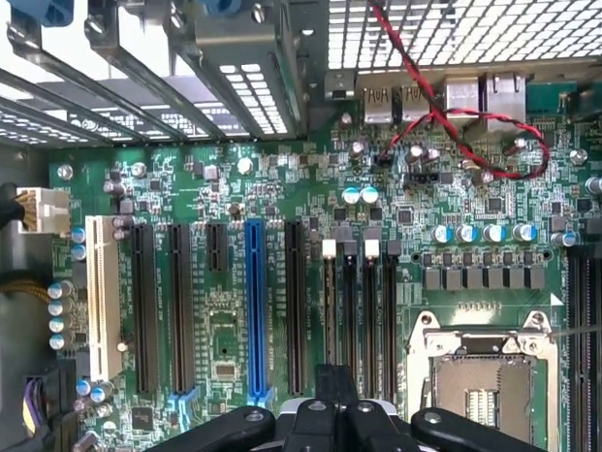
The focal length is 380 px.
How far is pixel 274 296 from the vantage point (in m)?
0.204

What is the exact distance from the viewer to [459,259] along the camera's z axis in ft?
0.644

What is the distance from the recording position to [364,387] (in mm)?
199

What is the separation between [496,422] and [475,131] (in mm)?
149

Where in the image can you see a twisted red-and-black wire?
[450,117]

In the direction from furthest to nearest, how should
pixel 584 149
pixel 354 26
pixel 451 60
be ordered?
pixel 584 149
pixel 451 60
pixel 354 26

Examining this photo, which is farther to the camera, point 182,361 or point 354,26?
point 182,361

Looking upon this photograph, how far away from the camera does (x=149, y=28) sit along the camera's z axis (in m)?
0.097

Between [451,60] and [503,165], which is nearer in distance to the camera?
[451,60]

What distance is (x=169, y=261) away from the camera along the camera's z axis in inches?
8.14

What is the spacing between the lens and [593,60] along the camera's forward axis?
0.517ft

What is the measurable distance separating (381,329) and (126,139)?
0.547 ft

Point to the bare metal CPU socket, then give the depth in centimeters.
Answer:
(483, 383), 19.5 centimeters

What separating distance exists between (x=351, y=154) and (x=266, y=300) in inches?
3.47

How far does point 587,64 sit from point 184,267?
0.682 ft

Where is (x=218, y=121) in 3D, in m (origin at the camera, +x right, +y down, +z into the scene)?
(-0.037, -0.047, 0.174)

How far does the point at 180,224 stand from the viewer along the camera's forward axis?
19.7 centimetres

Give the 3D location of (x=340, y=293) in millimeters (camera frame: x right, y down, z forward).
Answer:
(21, 35, 200)

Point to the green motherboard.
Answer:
[284, 199]

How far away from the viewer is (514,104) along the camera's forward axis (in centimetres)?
16.6
